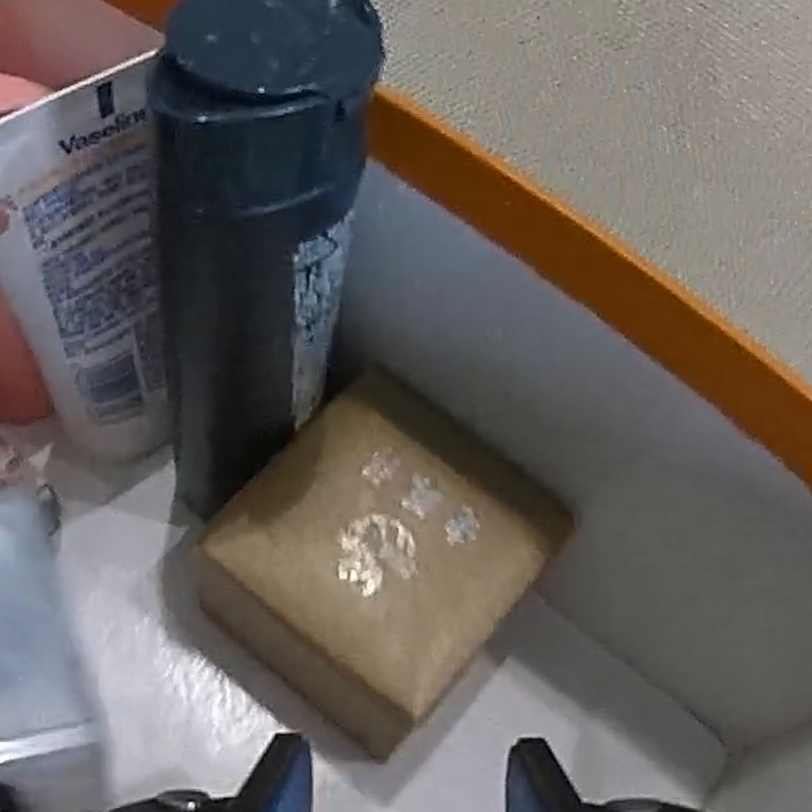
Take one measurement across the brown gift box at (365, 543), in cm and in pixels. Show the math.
Real size: about 6.5 cm
Opposite edges: (271, 463), (484, 644)
Apparent size = sqrt((484 - 271)^2 + (644 - 463)^2) = 280 px
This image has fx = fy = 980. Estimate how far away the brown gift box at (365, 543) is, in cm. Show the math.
Distance = focal length * real size / apparent size = 980 * 6.5 / 280 = 22.8 cm
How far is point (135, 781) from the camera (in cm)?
23.0
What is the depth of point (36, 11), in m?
0.235
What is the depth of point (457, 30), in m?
0.367
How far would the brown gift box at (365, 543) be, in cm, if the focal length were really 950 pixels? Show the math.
Distance = focal length * real size / apparent size = 950 * 6.5 / 280 = 22.1 cm
